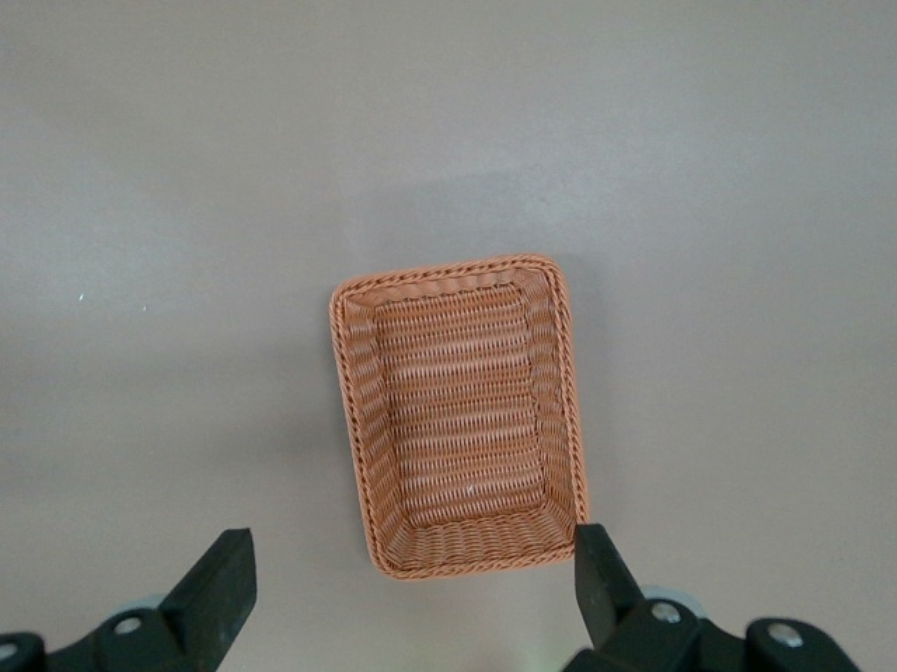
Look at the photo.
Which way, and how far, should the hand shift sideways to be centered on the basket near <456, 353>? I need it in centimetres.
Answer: Right 1.9 cm.
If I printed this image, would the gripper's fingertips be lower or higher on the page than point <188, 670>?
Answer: Higher.
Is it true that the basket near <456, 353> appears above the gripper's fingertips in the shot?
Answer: Yes.
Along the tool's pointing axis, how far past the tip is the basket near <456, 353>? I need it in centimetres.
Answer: 43.0 cm.
